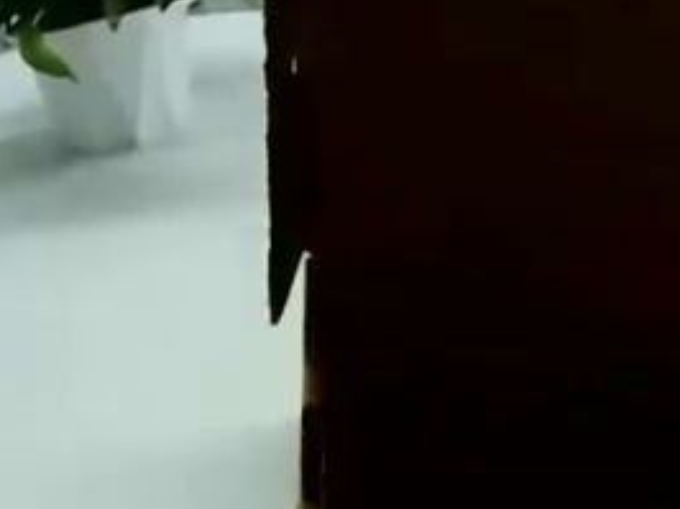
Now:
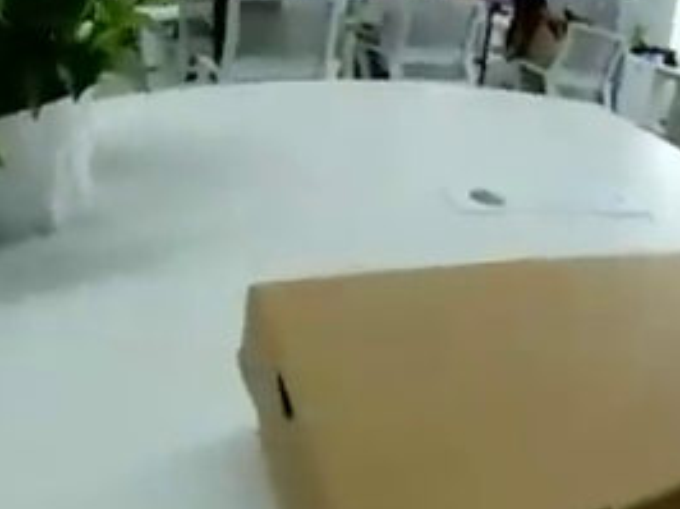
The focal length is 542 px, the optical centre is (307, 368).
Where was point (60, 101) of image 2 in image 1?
[144, 11]
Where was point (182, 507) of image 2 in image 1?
[210, 500]
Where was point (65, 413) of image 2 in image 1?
[106, 363]
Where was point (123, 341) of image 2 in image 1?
[188, 285]
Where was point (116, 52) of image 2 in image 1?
out of view
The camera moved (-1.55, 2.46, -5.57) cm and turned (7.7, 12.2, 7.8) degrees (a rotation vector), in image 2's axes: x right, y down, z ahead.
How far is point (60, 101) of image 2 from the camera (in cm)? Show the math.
Same point in image 1: (144, 11)
Lens distortion: too large to triangulate
Depth by eye ≈ 38.6 cm
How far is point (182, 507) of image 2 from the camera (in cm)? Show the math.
Same point in image 1: (210, 500)
Lens distortion: small
With the camera's turn undone = (210, 500) rotated by (-7.7, -12.2, -7.8) degrees = (104, 613)
Disparity in y = 613 - 507 = 106 px
Pixels from centre = 613 - 368 = 245 px
Depth = (focal length * move down - pixels from centre * move ahead) / disparity = (542 * 2.46 - 245 * (-5.57)) / 106 = (1333.32 - (-1364.65)) / 106 = 2697.97 / 106 = 25.5 cm
